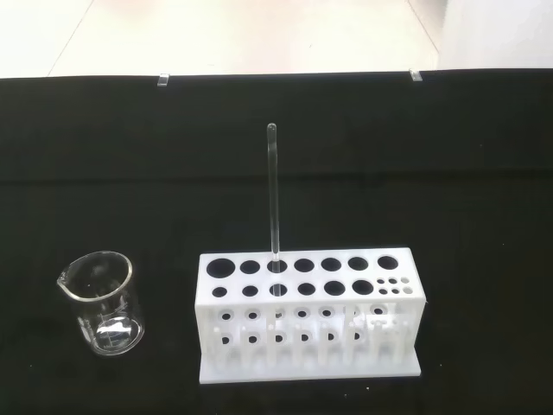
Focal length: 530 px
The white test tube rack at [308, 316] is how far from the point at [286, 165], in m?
0.350 metres

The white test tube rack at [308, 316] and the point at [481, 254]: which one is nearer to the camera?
the white test tube rack at [308, 316]

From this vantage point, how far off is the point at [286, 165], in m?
0.836 metres

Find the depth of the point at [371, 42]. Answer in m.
2.800 metres

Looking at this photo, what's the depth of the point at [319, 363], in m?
0.556 metres

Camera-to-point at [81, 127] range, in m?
0.916 metres

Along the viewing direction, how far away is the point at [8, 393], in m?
0.541 metres

